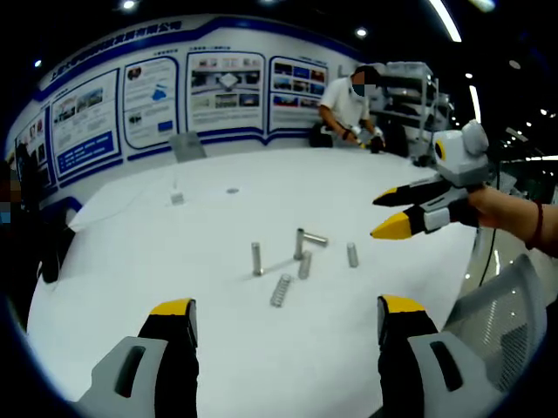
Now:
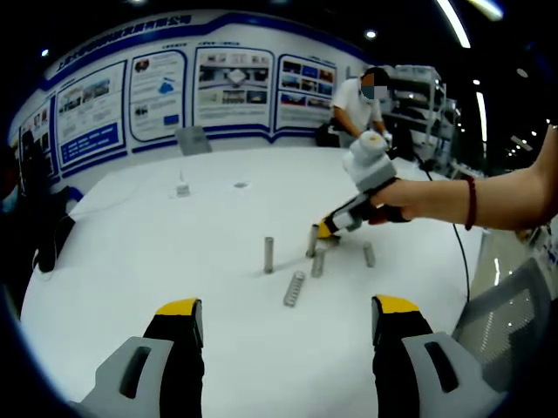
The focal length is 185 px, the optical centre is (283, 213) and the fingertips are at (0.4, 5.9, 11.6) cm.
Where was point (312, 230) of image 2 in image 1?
[297, 234]
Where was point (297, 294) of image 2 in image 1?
[283, 295]
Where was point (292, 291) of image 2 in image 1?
[278, 292]
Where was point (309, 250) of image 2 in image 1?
[296, 253]
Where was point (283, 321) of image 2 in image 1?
[272, 322]
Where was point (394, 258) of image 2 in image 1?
[378, 257]
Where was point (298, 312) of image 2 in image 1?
[286, 312]
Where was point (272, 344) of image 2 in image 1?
[261, 342]
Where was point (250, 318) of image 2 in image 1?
[241, 318]
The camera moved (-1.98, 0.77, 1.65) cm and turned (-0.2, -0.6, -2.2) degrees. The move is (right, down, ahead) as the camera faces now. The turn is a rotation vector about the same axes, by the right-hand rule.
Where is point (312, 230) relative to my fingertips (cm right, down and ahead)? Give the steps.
Match in image 1: (297, 234)
Lens distortion: small
Corrected for the turn = (297, 234) rotated by (0.2, 0.6, 2.2) degrees = (298, 234)
Shift in x = 298 - 312 = -14 px
Pixels from centre = 298 - 283 = 15 px
Depth = (focal length * move right - pixels from centre * move ahead) / shift = (185 * (-1.98) - 15 * 1.65) / (-14) = (-366.3 - 24.75) / (-14) = -391.05 / (-14) = 27.9 cm
Right of the camera = (x - centre x) * depth / focal length = (312 - 283) * 27.9 / 185 = 4.4 cm
Down from the camera = (y - centre y) * depth / focal length = (230 - 213) * 27.9 / 185 = 2.6 cm
From the fingertips = (right, down, depth) - fingertips = (4.4, 2.6, 27.9) - (0.4, 5.9, 11.6) = (4.0, -3.3, 16.3) cm
If I closed now, would that point be between the fingertips? no
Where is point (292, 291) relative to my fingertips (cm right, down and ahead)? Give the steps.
Match in image 1: (278, 292)
Lens distortion: small
Corrected for the turn = (278, 292) rotated by (0.2, 0.6, 2.2) degrees = (277, 291)
Shift in x = 277 - 292 = -15 px
Pixels from centre = 277 - 283 = -6 px
Depth = (focal length * move right - pixels from centre * move ahead) / shift = (185 * (-1.98) - (-6) * 1.65) / (-15) = (-366.3 - (-9.9)) / (-15) = -356.4 / (-15) = 23.8 cm
Right of the camera ≈ 1.2 cm
Down from the camera ≈ 10.7 cm
From the fingertips = (right, down, depth) - fingertips = (1.2, 10.7, 23.8) - (0.4, 5.9, 11.6) = (0.8, 4.8, 12.2) cm
If I closed now, would that point be between the fingertips? no
